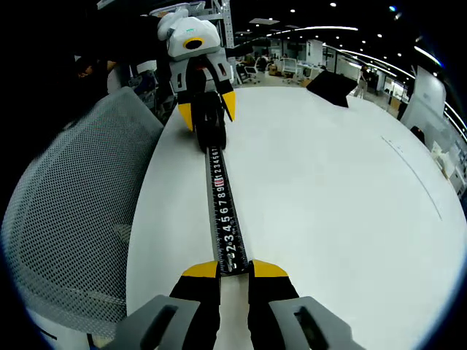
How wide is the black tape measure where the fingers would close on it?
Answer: 2.5 centimetres.
